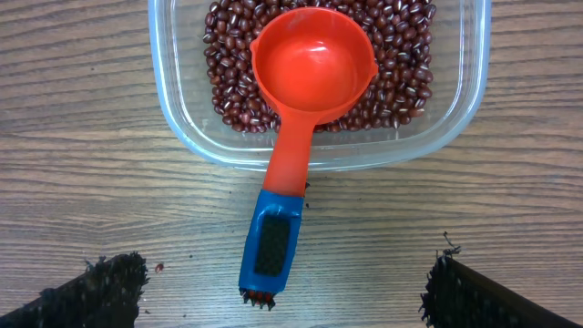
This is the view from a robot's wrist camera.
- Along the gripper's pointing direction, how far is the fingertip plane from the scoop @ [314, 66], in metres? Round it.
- Roughly 0.10 metres
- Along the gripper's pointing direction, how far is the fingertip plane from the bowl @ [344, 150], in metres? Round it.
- Roughly 0.07 metres
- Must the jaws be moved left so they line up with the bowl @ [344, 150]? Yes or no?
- No
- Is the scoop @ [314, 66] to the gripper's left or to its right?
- Right
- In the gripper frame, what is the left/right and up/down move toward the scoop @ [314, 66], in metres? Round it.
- Right 0.01 metres / up 0.05 metres
